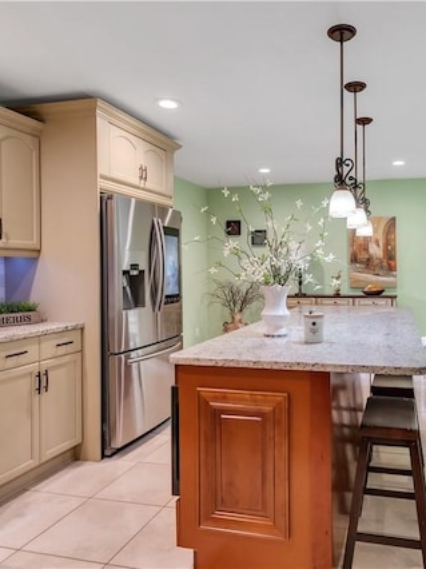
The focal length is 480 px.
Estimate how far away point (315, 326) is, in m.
2.328
